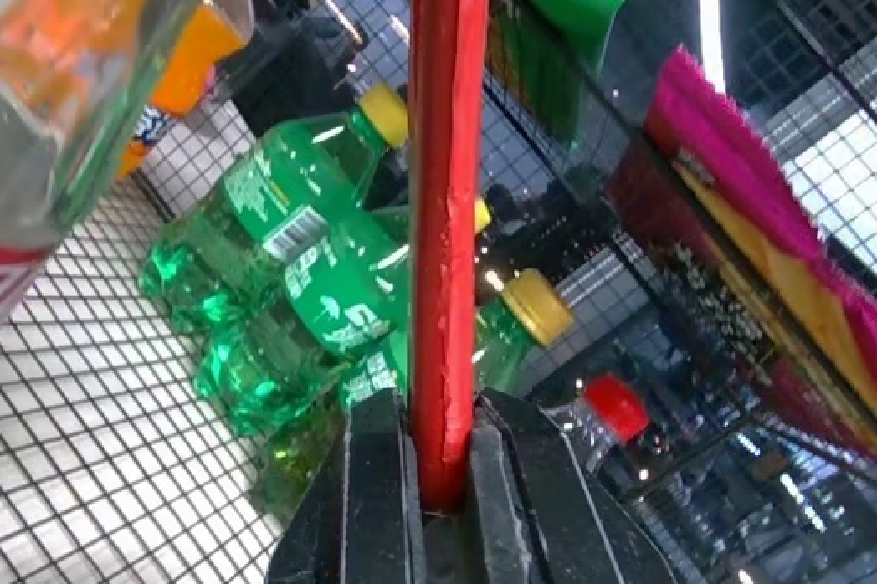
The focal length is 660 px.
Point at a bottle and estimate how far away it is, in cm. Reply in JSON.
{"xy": [307, 173], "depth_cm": 31.1}
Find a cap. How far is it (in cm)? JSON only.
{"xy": [529, 297], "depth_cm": 27.4}
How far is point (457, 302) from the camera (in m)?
0.073
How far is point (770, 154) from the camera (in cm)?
15.8
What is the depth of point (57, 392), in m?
0.243
